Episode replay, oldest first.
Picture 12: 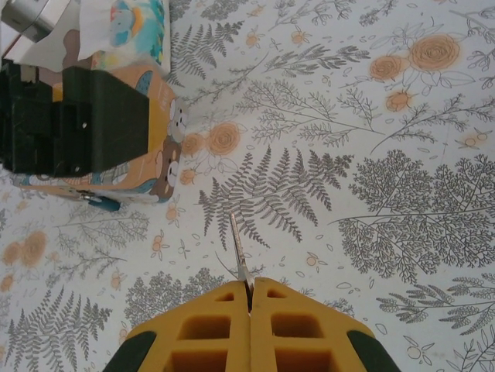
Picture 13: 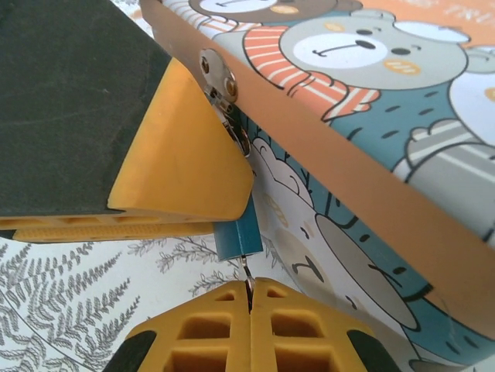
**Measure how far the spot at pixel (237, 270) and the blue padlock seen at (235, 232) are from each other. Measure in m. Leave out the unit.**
0.066

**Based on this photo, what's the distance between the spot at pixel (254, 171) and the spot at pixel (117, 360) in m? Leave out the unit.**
0.060

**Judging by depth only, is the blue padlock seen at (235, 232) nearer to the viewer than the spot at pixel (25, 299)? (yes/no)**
Yes

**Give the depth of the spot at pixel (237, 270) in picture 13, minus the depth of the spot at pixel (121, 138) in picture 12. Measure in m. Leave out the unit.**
-0.039

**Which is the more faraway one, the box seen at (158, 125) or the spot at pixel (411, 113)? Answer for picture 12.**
spot at pixel (411, 113)

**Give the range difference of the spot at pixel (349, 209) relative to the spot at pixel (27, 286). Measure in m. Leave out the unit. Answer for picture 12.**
-0.117

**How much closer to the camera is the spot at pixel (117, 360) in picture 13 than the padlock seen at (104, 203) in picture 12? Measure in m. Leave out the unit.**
0.291

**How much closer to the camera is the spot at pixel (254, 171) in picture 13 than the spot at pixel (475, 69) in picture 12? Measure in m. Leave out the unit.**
0.161

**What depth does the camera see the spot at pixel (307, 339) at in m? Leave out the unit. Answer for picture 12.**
0.061

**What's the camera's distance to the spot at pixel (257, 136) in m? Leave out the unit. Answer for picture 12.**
0.318

